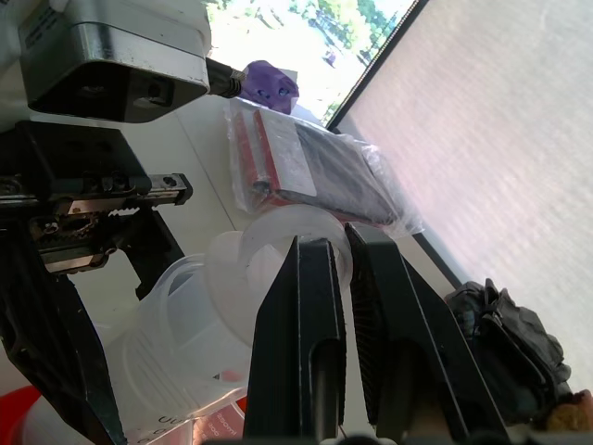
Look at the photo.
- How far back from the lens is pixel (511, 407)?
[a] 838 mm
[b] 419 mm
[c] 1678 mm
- [b]
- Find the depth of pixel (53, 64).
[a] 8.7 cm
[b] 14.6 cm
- [a]
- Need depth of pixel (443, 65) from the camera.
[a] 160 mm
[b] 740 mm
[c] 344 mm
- [b]
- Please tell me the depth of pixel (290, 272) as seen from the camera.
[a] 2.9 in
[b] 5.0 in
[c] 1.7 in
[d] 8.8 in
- [a]
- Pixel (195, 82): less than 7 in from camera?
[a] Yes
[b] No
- [a]
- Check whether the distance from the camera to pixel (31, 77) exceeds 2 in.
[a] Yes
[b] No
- [a]
